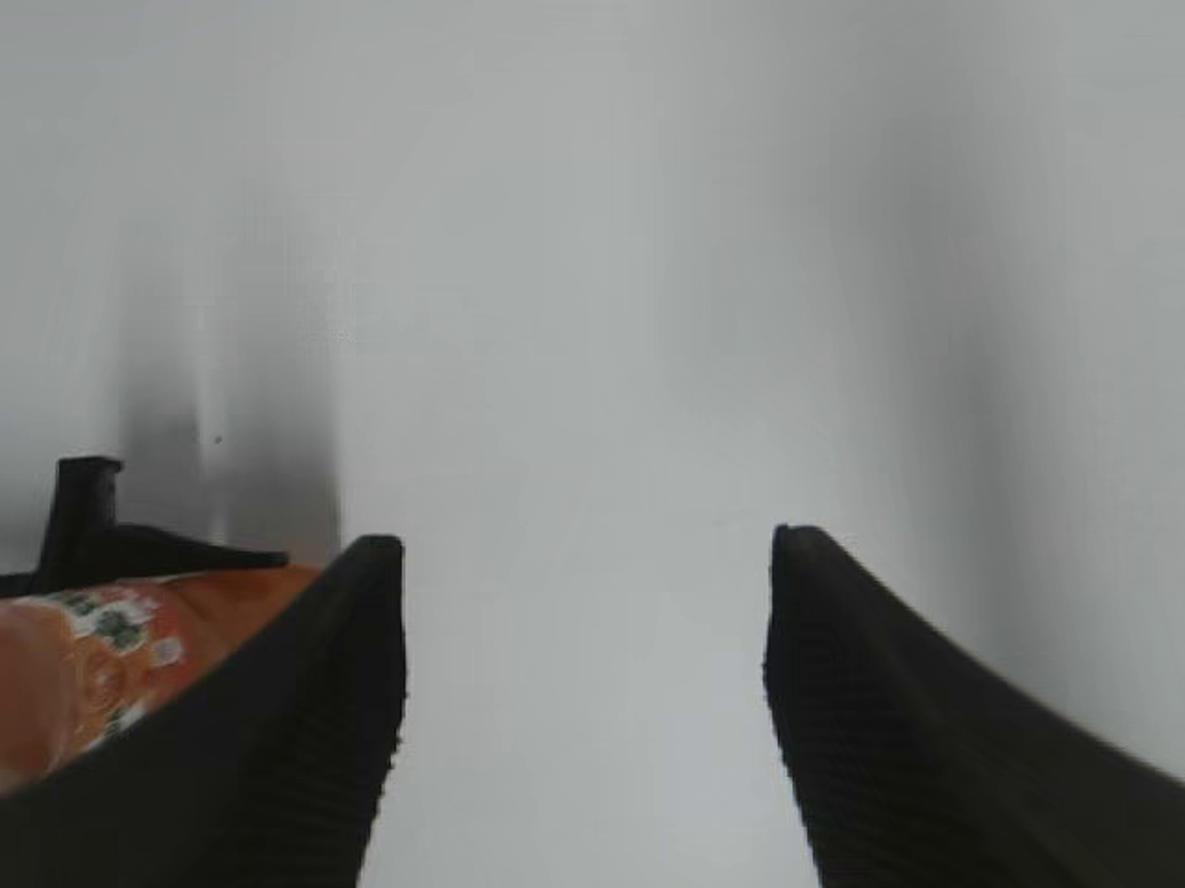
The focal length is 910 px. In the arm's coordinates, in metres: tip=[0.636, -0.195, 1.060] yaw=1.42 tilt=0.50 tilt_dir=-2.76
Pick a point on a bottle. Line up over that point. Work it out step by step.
Bottle: at (93, 657)
Going straight down, the gripper lands at: (752, 475)
Gap right in the image ≈ -0.185 m
Gap up in the image ≈ -0.047 m
Image right, in the arm's axes = (cos(yaw), sin(yaw)) = (cos(1.42), sin(1.42)) = (0.150, 0.989)
Image up, in the arm's axes = (-sin(yaw), cos(yaw)) = (-0.989, 0.150)
Move = gap right · image right + gap up · image up = -0.185 · (0.150, 0.989) + (-0.047) · (-0.989, 0.150) = (0.019, -0.190) m
Target = tip + move = (0.636, -0.195) + (0.019, -0.190) = (0.655, -0.385) m
Distance to move = √(0.019² + (-0.190)²) = 0.191 m
Lined up before the move (within 0.02 m)? 0.191 ≥ 0.02, so no
